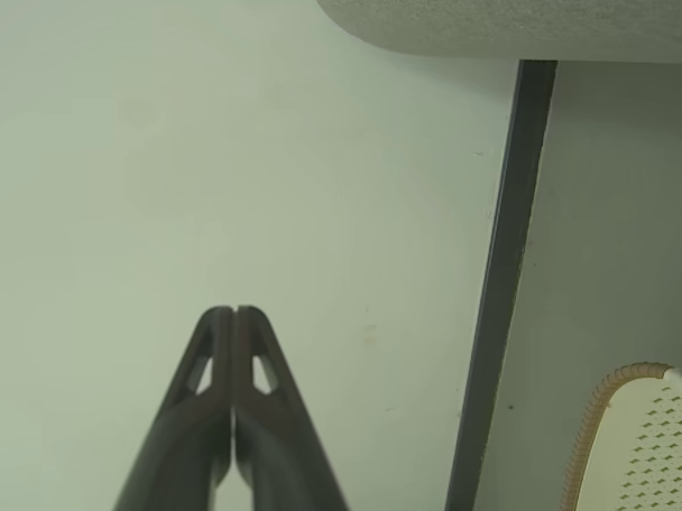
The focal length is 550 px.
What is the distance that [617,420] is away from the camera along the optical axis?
45.8cm

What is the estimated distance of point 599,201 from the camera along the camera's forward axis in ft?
2.085

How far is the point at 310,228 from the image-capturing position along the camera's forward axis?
66.4cm

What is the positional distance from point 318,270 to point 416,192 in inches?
5.99

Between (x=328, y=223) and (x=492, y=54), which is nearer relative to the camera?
(x=492, y=54)

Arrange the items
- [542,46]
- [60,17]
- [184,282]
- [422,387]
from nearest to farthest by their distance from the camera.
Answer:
[542,46], [60,17], [184,282], [422,387]

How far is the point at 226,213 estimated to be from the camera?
2.045 feet

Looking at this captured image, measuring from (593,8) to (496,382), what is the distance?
66.9cm

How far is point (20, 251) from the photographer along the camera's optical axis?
553mm

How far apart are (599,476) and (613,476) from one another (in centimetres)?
1.2

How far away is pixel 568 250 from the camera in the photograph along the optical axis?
0.684m

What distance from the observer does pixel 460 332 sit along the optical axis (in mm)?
787

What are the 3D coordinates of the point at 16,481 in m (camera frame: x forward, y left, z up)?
(0.635, 0.426, -0.296)

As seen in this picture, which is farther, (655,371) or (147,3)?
(147,3)

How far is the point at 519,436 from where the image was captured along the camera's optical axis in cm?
77.6

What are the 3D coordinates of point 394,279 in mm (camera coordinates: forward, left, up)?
(725, -65, -31)

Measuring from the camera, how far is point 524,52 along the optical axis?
0.334m

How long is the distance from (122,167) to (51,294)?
0.169m

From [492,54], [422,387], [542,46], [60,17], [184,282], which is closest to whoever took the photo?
[542,46]

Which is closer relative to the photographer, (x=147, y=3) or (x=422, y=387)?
(x=147, y=3)

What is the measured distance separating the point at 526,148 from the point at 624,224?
15.7 cm

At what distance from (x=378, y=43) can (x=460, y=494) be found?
0.729 meters

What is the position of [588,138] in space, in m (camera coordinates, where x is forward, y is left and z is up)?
(0.647, -0.263, 0.125)
